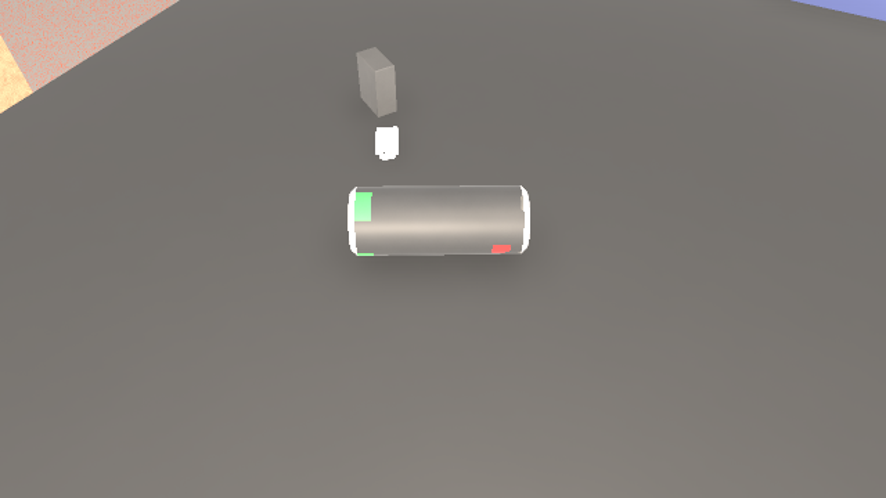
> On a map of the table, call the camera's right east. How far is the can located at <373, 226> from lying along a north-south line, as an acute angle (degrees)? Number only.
87
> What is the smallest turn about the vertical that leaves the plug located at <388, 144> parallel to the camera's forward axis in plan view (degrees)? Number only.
4
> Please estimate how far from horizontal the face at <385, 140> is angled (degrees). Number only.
1
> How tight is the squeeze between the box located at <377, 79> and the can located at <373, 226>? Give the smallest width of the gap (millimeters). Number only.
137
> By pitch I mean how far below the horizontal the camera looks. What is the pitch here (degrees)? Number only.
49
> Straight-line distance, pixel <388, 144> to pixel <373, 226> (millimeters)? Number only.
139
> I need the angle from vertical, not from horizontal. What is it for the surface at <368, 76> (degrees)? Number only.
1
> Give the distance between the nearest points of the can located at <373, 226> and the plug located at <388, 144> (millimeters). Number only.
75
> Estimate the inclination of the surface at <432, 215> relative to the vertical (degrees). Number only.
55
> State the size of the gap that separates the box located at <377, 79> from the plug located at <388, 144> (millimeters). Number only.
25
